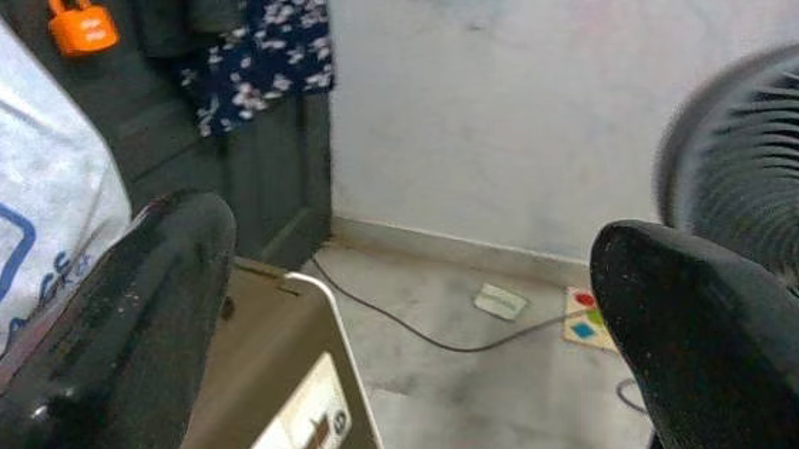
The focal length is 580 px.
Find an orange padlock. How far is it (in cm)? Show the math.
Pixel: (83, 30)
Edges: (51, 32), (101, 7)
Size in pixels = sqrt((101 - 51)^2 + (32 - 7)^2) = 56 px
Physical size ≈ 6.4 cm
Depth = focal length * physical size / size in pixels = 580 * 6.4 / 56 = 66.3 cm
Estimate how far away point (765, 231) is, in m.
0.52
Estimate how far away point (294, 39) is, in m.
1.08
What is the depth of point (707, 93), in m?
0.52
